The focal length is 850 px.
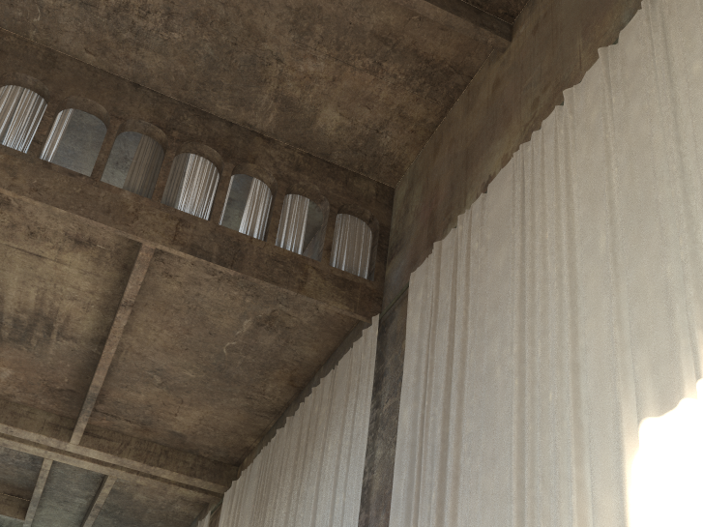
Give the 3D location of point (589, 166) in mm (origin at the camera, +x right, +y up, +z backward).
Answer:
(2189, 871, -8102)

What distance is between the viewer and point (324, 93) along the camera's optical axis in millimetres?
13141

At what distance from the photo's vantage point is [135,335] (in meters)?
14.7

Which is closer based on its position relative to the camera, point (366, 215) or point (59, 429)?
point (366, 215)

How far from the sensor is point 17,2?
40.9ft

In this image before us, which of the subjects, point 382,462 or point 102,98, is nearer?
point 382,462

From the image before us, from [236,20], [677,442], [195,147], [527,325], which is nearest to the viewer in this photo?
[677,442]

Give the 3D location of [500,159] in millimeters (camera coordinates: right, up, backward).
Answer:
(1799, 1240, -10630)

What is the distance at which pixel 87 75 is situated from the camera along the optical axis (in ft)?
42.7

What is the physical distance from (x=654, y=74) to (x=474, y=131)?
4.31 metres

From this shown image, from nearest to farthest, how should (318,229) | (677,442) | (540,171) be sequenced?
1. (677,442)
2. (540,171)
3. (318,229)

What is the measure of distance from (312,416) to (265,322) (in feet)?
5.70

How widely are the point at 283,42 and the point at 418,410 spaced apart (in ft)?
19.0

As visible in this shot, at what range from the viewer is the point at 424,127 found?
44.1 feet

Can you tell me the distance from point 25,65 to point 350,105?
4741 mm

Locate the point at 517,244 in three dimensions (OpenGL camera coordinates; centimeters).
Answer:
(169, 18, -881)

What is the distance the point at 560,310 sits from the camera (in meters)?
7.61

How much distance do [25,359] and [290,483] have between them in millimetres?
5907

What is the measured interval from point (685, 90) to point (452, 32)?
17.9 feet

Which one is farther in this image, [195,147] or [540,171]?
[195,147]

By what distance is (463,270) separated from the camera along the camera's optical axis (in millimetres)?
9908

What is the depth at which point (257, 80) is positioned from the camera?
1309cm

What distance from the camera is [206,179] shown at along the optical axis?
13294 millimetres
